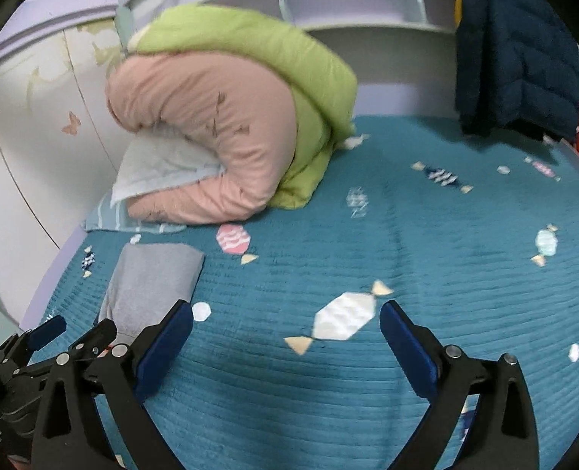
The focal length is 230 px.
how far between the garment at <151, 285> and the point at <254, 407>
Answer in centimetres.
~27.8 cm
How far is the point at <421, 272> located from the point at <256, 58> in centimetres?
~48.9 cm
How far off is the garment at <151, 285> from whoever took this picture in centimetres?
~37.0 cm
